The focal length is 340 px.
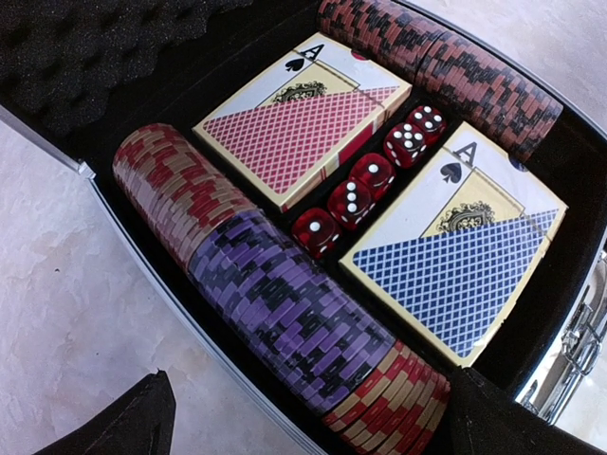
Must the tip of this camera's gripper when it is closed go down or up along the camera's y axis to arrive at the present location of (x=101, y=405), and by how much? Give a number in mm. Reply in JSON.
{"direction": "down", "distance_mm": 41}

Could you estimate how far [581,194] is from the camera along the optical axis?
120 mm

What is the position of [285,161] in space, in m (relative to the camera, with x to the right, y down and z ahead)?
(-0.008, -0.028, 0.141)

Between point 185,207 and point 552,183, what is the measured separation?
164 mm

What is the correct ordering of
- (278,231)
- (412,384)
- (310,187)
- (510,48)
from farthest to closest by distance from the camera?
(510,48)
(310,187)
(278,231)
(412,384)

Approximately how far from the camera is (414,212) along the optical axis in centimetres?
12.7

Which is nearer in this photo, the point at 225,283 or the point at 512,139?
the point at 225,283

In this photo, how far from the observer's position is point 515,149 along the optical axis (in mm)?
133

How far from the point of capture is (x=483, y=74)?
0.422ft

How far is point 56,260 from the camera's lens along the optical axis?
166 millimetres

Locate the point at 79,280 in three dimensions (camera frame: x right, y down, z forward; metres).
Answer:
(-0.128, 0.030, 0.160)

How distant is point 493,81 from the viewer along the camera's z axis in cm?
12.7

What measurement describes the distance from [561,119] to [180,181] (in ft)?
0.617

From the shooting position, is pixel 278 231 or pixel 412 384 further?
pixel 278 231

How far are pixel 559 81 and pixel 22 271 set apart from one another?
0.395 meters

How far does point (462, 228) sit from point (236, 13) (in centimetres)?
15.8

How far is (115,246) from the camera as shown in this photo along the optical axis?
0.164 m

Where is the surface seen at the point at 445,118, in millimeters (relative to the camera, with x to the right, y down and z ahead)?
(69, -53, 148)

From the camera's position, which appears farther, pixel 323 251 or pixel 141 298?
pixel 141 298

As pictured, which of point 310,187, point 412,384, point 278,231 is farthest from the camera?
point 310,187

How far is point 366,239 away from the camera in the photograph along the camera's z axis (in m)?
0.126

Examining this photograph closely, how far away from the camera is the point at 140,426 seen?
0.239ft

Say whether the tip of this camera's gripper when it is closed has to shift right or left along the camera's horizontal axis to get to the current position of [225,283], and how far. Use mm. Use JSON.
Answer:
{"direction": "left", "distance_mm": 27}

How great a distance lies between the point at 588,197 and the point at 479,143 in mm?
62

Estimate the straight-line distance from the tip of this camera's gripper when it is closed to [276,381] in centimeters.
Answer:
1.8

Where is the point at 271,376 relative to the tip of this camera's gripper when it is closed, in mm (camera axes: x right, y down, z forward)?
(-13, 1, 14)

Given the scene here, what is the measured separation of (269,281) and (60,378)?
0.148 metres
